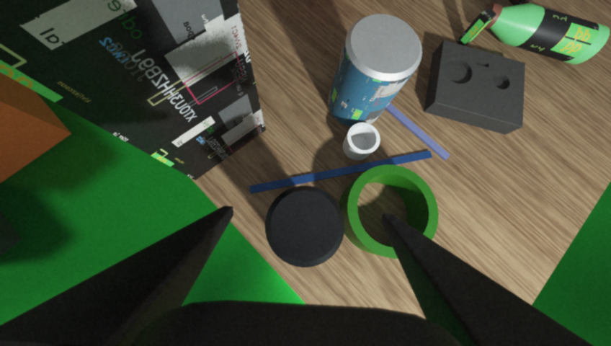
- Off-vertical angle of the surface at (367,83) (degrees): 0 degrees
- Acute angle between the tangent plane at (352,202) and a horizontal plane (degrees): 0 degrees
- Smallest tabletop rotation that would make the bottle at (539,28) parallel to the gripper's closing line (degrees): 14 degrees
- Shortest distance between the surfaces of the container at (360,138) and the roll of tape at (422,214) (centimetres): 2 centimetres
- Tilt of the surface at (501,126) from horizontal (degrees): 90 degrees
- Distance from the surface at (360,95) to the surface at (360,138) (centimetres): 8 centimetres
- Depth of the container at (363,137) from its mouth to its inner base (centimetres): 3 centimetres
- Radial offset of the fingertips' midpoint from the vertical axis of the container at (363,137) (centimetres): 13 centimetres
